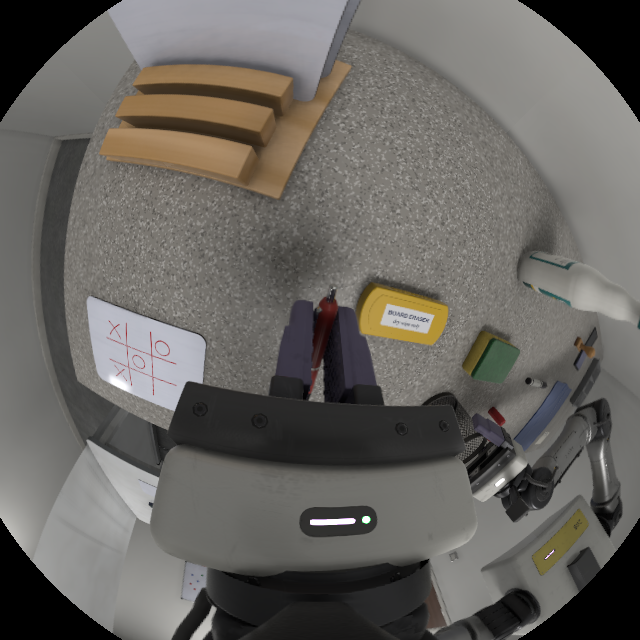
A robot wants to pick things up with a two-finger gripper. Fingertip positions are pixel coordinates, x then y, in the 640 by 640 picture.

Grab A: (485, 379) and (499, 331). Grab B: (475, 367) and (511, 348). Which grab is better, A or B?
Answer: A

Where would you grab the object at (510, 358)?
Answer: [[463, 375], [491, 326]]

